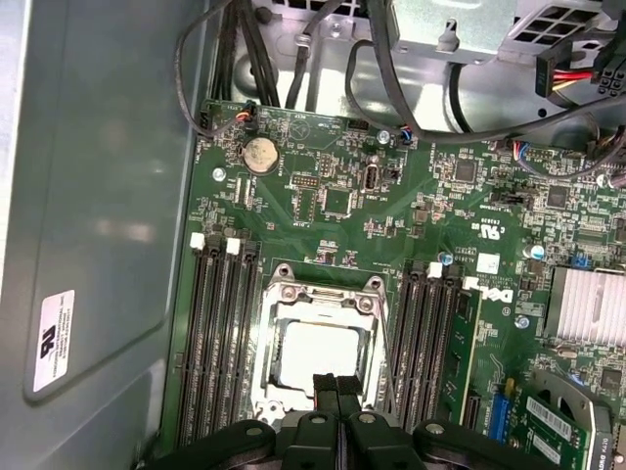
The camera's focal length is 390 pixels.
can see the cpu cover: Yes
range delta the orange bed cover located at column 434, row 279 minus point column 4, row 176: Not visible
